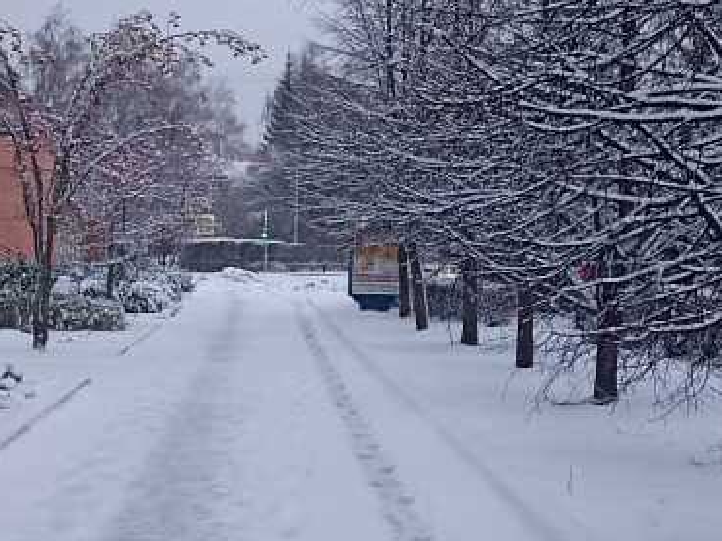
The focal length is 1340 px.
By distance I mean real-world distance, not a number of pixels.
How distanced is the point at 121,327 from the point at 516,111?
21.5m

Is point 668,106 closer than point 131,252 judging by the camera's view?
Yes

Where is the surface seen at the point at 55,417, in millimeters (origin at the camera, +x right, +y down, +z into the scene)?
(-3135, 1508, 13549)

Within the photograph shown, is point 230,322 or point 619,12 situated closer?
point 619,12

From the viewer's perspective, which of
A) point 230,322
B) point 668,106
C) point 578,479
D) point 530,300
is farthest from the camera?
point 230,322

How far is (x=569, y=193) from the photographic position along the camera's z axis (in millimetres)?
10029

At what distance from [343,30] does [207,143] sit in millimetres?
9762

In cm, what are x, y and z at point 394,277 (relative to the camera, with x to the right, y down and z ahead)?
(96, 21, 4002)

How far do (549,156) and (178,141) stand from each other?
19.1 metres

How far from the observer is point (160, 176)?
39.4 metres

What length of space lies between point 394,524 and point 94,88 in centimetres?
1534

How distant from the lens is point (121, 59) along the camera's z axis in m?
22.3

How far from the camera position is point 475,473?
10.8 meters

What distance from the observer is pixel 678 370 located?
18651 millimetres

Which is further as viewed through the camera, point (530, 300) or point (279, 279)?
point (279, 279)

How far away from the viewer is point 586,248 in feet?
31.0

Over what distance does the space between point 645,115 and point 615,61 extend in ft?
7.26

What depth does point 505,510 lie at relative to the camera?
9.22 metres

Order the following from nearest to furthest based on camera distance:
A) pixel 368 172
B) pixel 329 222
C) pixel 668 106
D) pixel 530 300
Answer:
pixel 668 106
pixel 530 300
pixel 368 172
pixel 329 222

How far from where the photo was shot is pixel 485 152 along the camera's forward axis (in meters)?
14.4

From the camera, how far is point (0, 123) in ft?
74.4

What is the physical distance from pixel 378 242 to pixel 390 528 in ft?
79.9

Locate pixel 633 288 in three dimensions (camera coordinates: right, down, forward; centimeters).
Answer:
(192, 13, 967)
